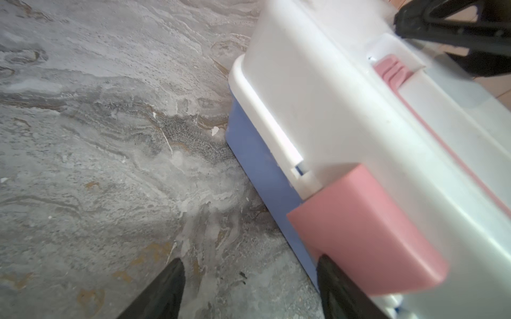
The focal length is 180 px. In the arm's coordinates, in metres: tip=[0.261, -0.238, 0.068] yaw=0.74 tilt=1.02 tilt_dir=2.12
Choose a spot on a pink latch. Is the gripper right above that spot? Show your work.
Pink latch: pixel (365, 234)
Spot straight below the gripper: (226, 270)
Error right in the picture ≈ 0.040 m
Error up in the picture ≈ 0.010 m
Picture right, in the arm's axes = (cos(yaw), sin(yaw)) = (cos(0.74), sin(0.74)) = (0.738, 0.674)
Picture up, in the arm's axes = (-sin(yaw), cos(yaw)) = (-0.674, 0.738)
Move = error right · picture right + error up · picture up = 0.040 · (0.738, 0.674) + 0.010 · (-0.674, 0.738) = (0.023, 0.034) m
Goal = tip + move = (0.261, -0.238) + (0.023, 0.034) = (0.284, -0.204) m
Length of the move = √(0.023² + 0.034²) = 0.041 m
Lined up (within 0.02 m)? 0.041 ≥ 0.02, so no
